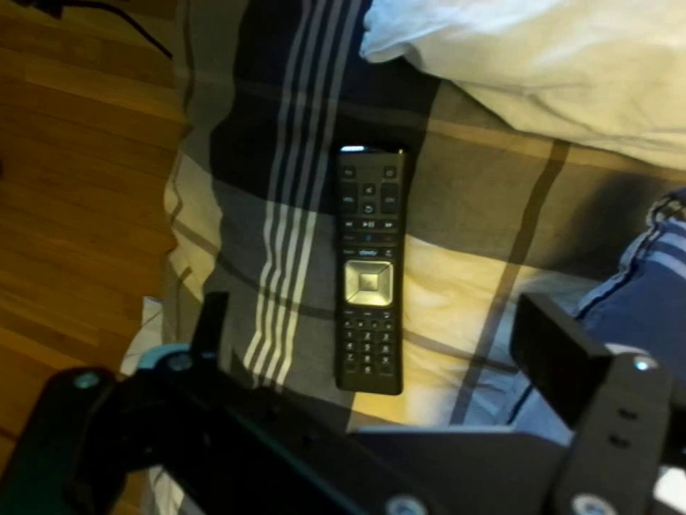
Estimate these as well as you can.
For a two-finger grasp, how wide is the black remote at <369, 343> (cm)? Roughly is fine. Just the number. 4
